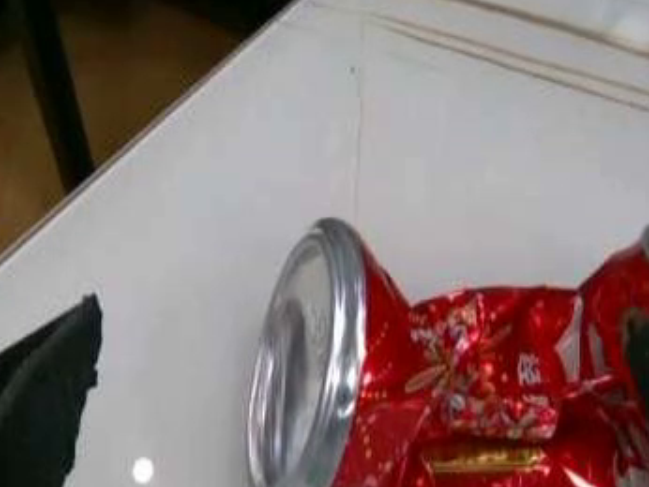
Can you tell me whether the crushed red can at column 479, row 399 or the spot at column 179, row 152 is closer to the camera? the crushed red can at column 479, row 399
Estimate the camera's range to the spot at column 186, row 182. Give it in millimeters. 226 mm
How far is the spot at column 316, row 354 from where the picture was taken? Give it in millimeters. 129 mm
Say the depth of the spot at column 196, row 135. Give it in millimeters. 242 mm
